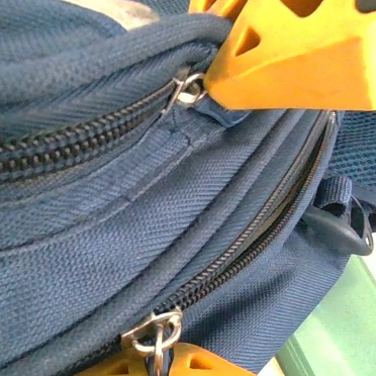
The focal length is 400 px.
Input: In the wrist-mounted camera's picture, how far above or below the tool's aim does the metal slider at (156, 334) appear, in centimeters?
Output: Nudge it 1.3 cm up.
